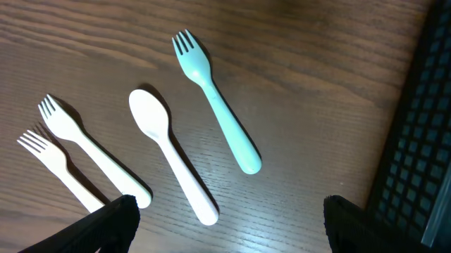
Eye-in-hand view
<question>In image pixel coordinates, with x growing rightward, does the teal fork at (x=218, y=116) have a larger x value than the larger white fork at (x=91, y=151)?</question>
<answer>Yes</answer>
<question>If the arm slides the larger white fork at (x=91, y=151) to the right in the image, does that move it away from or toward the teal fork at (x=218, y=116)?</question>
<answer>Toward</answer>
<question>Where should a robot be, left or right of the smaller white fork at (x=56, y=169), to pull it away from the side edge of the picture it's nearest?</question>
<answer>Right</answer>
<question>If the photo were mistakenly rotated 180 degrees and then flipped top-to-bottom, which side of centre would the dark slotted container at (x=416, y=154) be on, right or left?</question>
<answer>Left</answer>
